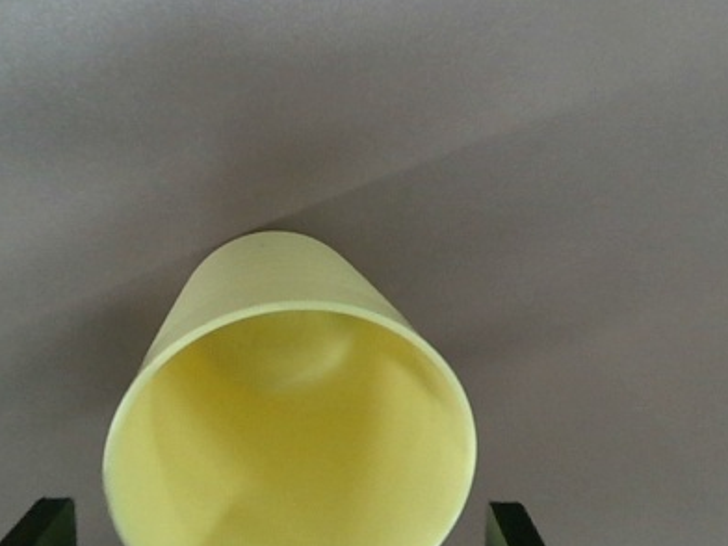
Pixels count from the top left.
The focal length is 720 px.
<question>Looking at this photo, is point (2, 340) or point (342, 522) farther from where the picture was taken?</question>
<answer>point (2, 340)</answer>
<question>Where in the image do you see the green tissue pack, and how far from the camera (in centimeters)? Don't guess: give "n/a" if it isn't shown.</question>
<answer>n/a</answer>
